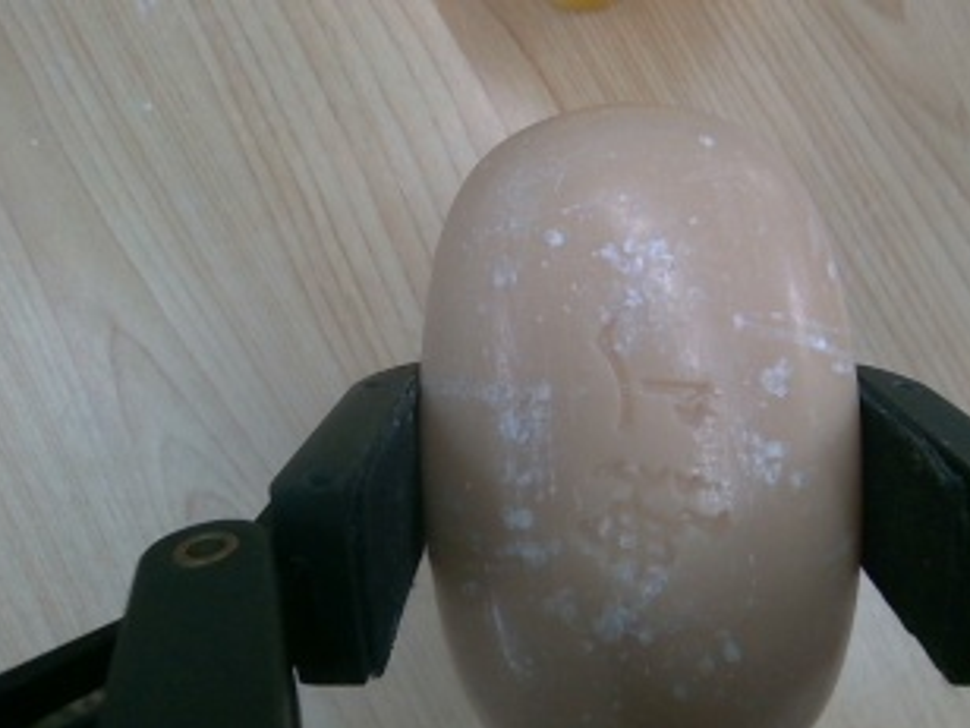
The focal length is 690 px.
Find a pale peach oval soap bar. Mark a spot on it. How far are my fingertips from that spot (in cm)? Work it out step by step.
Where the fingertips would meet: at (632, 417), depth ≈ 11.2 cm
Pale peach oval soap bar: at (640, 389), depth ≈ 6.9 cm
Forward = object depth − fingertip depth = 6.9 − 11.2 = -4.3 cm
Right of the fingertips ≈ -0.3 cm
Down from the fingertips ≈ -0.5 cm
Distance = √(forward² + right² + down²) = √((-4.3)² + (-0.3)² + (-0.5)²) = 4.3 cm
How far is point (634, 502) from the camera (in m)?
0.069
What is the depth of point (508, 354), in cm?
7.1
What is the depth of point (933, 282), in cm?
18.3
